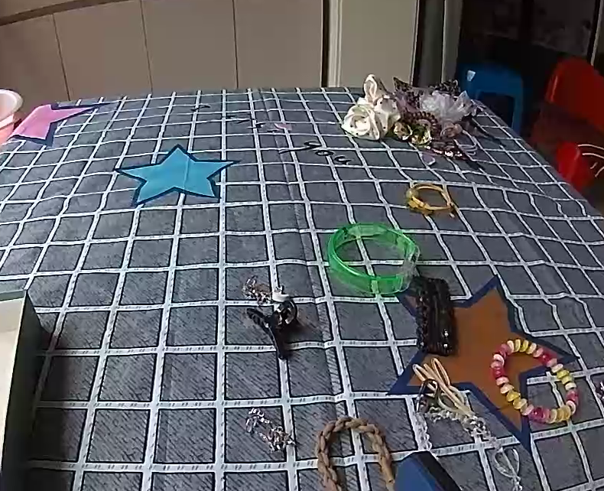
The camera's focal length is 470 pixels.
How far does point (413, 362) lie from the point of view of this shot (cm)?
30.7
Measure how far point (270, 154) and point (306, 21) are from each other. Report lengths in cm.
112.5
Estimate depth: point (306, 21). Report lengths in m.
1.456
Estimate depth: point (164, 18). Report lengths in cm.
135.6
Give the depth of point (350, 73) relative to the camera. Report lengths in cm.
147.6
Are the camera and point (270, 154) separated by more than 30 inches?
No.
